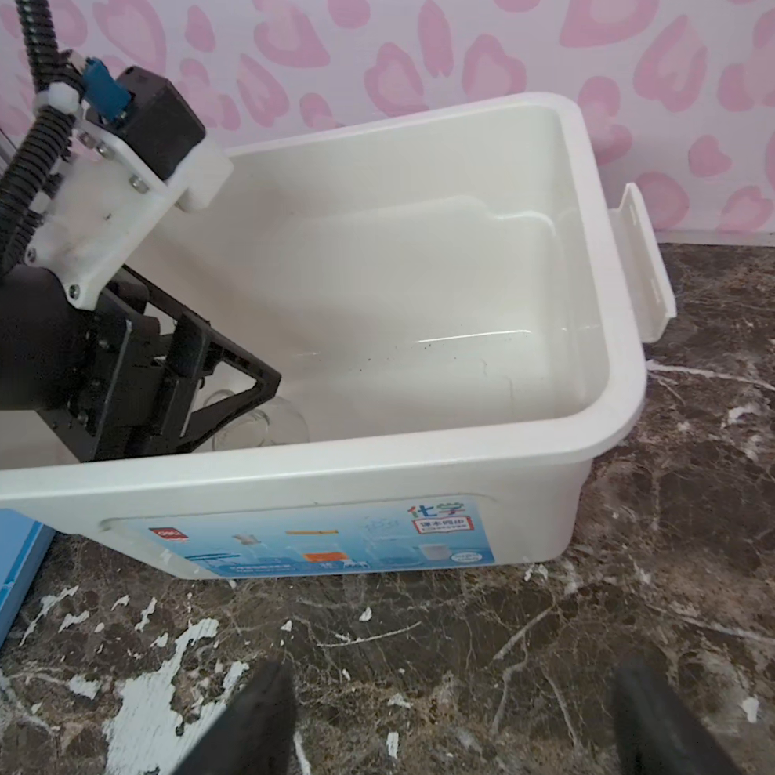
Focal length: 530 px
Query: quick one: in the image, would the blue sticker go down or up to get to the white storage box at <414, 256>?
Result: up
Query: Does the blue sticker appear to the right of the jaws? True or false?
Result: false
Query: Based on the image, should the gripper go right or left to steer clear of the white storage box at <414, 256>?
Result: right
